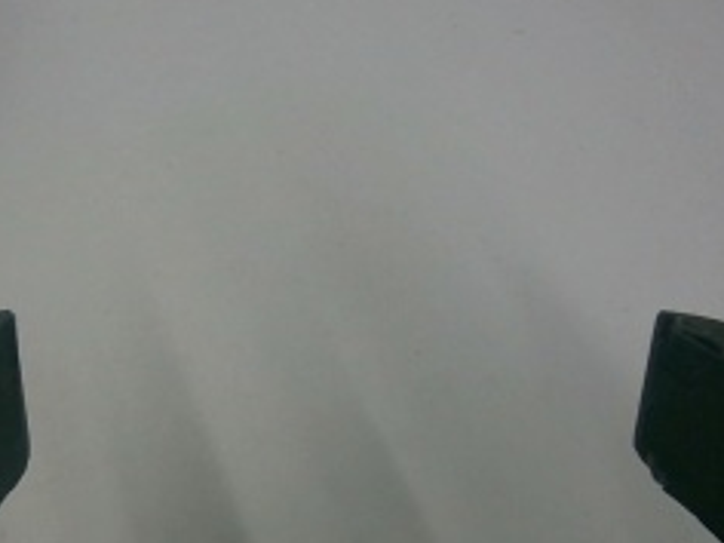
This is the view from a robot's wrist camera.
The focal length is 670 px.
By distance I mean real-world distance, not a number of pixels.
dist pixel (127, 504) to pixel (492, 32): 17.8 centimeters.
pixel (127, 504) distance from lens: 13.1 centimeters.
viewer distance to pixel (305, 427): 14.5 centimeters.
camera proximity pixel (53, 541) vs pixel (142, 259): Pixel (53, 541).
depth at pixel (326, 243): 17.2 centimeters.
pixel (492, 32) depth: 22.2 centimeters.
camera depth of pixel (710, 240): 18.8 centimeters.
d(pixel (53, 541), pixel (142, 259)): 6.9 centimeters.
